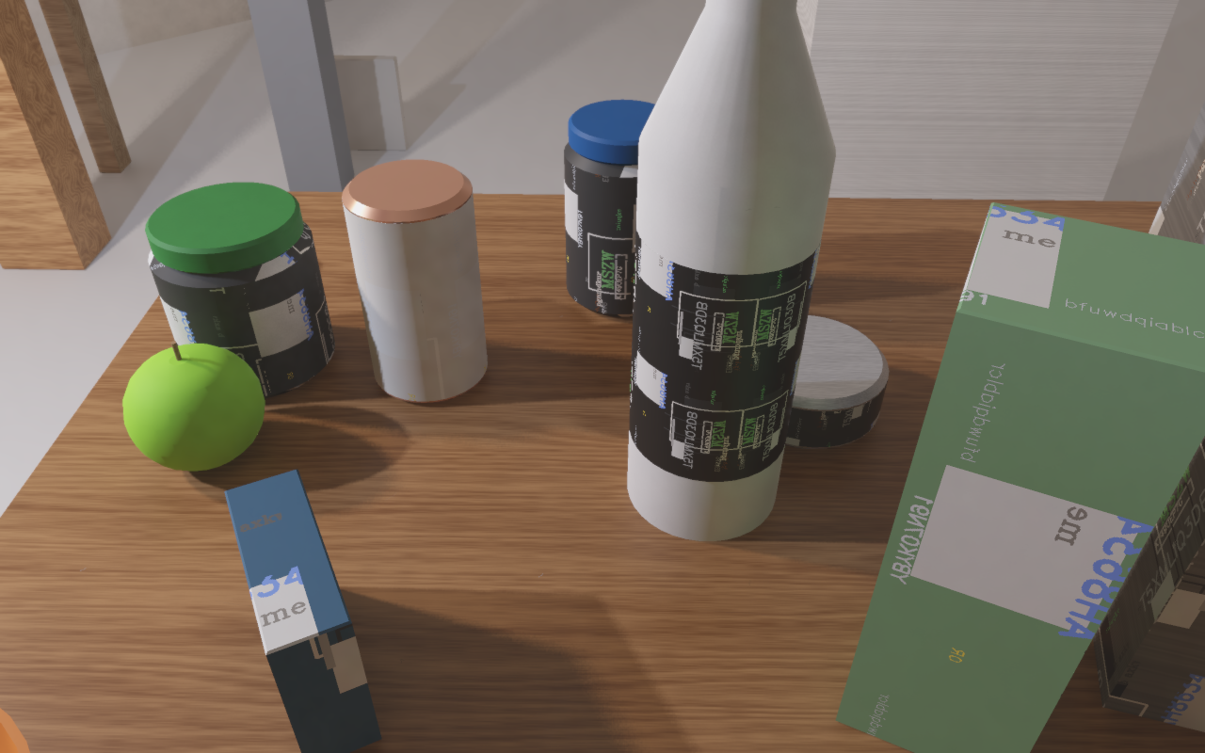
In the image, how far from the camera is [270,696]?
37.4 centimetres

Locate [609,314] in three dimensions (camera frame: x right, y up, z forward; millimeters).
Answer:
(5, 39, 587)

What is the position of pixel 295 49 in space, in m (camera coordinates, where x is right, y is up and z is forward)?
(-0.725, 0.772, 2.164)

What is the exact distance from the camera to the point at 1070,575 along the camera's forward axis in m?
0.277

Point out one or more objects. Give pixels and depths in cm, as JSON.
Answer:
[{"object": "can", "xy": [418, 278], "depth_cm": 46.6}, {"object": "jar", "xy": [243, 280], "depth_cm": 47.2}]

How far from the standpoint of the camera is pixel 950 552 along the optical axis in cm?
29.2

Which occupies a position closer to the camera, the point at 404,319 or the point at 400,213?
the point at 400,213

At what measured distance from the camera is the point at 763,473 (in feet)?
1.394

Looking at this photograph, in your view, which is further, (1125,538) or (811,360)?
(811,360)

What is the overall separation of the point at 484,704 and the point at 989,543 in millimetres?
206

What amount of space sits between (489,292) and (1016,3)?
4.213 ft

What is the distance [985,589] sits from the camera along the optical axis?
0.295 metres

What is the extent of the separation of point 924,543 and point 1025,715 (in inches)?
3.17

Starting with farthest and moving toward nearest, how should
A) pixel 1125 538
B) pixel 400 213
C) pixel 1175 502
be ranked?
pixel 400 213
pixel 1175 502
pixel 1125 538

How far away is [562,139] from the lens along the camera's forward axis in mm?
2708

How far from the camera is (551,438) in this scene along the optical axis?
499 mm

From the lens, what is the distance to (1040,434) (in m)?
0.255

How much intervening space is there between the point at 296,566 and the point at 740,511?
0.665 ft
